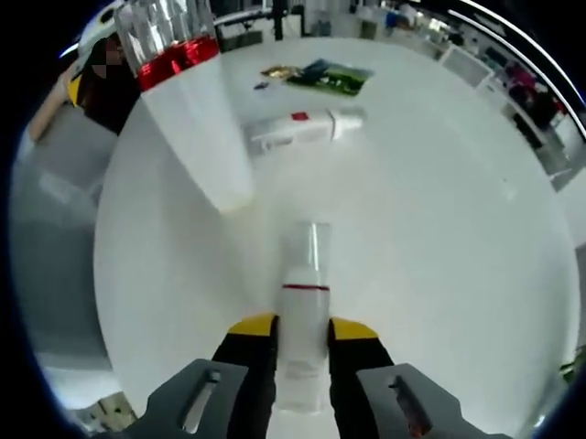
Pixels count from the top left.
depth at the spot at 283,358 = 8.9 cm
further back: the spot at 249,176 or the spot at 285,187 = the spot at 285,187
distance from camera to the spot at 292,199 = 15.7 cm
estimated depth of the spot at 222,307 = 12.2 cm
closer: the spot at 381,250 or the spot at 304,147 = the spot at 381,250
the spot at 304,147 ↔ the spot at 222,307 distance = 16.0 cm
distance the spot at 285,187 to the spot at 249,176 = 3.9 cm
